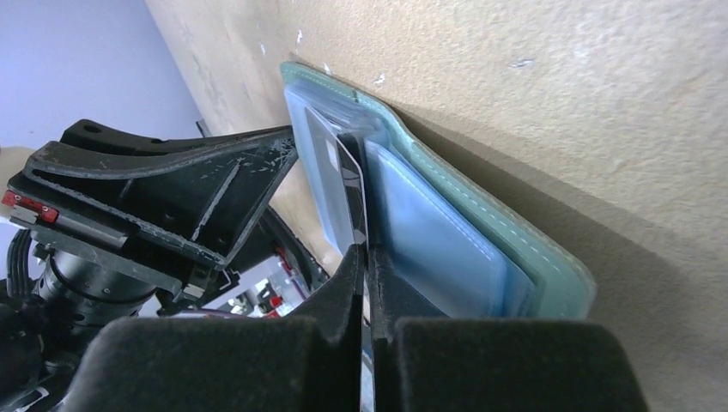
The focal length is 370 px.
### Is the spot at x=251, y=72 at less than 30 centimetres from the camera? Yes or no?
Yes.

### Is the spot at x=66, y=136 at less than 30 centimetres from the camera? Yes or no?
Yes.

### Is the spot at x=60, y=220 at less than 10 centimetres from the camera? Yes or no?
No.

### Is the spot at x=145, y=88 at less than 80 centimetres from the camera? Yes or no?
Yes.

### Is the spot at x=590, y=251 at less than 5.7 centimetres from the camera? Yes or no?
No.

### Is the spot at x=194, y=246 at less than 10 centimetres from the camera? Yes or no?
No.

